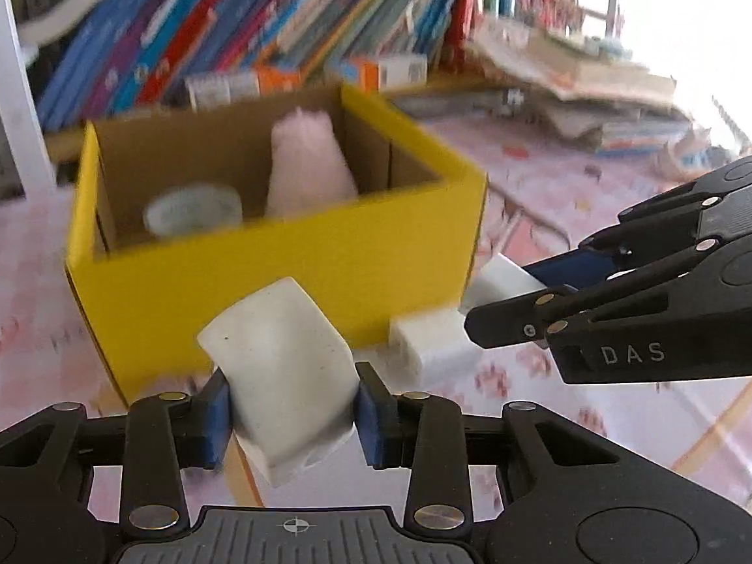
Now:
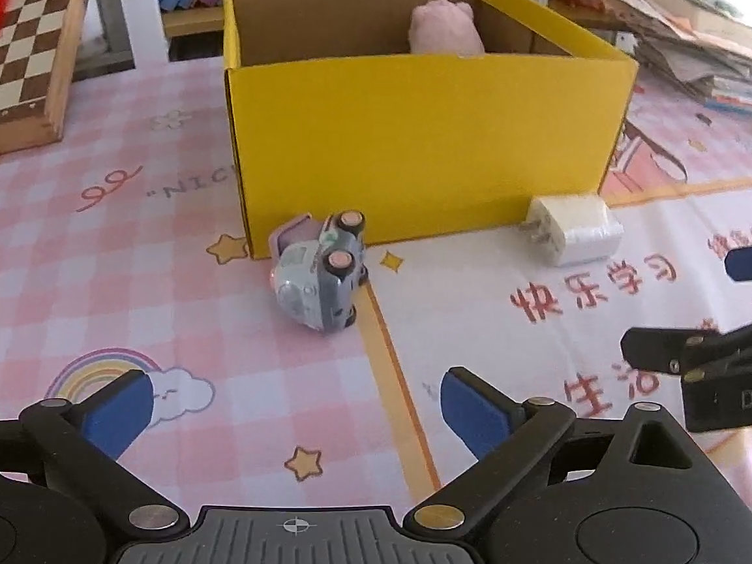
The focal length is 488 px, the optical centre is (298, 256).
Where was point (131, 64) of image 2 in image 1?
[22, 191]
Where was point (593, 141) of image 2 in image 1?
[447, 258]
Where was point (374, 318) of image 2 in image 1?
[239, 462]
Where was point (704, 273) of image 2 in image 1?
hidden
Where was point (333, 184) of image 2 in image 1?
[187, 346]
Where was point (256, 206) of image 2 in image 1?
[122, 371]
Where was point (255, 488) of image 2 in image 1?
out of view
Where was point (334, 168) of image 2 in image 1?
[185, 334]
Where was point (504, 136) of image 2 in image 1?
[347, 278]
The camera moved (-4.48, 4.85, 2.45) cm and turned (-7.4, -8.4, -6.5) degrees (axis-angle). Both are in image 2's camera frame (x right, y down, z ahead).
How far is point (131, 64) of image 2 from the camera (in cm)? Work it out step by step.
Same point in image 1: (22, 191)
Lens distortion: too large to triangulate
Depth by eye: about 58.3 cm
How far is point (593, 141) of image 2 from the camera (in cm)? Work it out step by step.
Same point in image 1: (447, 258)
Lens distortion: too large to triangulate
Depth by eye: about 25.7 cm
